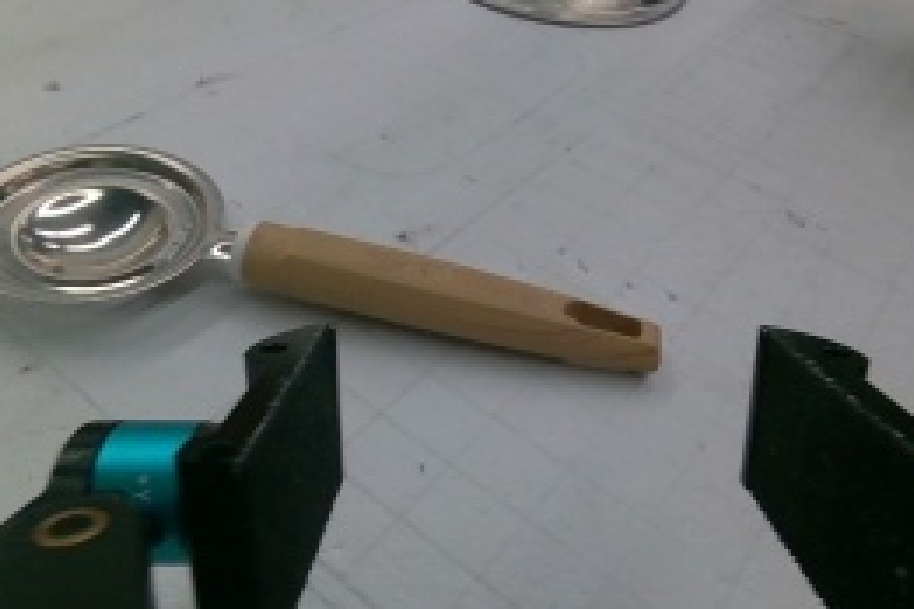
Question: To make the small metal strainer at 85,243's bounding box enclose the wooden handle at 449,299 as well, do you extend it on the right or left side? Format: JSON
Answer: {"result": "right"}

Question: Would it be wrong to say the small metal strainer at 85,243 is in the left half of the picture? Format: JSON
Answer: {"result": "no"}

